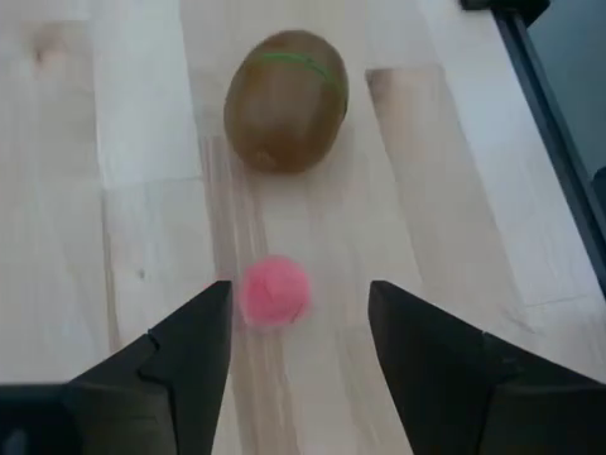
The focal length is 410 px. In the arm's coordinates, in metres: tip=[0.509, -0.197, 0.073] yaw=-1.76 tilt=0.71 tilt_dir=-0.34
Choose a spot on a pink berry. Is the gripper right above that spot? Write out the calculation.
Pink berry: pixel (274, 291)
Spot straight below the gripper: (276, 328)
Offset right in the picture: about -0.001 m
Offset up in the picture: about 0.012 m
Picture right, in the arm's axes = (cos(yaw), sin(yaw)) = (cos(-1.76), sin(-1.76)) = (-0.188, -0.982)
Picture up, in the arm's axes = (-sin(yaw), cos(yaw)) = (0.982, -0.188)
Move = offset right * picture right + offset up * picture up = -0.001 * (-0.188, -0.982) + 0.012 * (0.982, -0.188) = (0.012, -0.001) m
New position = tip + move = (0.509, -0.197) + (0.012, -0.001) = (0.521, -0.198) m
Length of the move = sqrt(0.012^2 + (-0.001)^2) = 0.012 m
Lined up (within 0.02 m)? 0.012 < 0.02, so yes
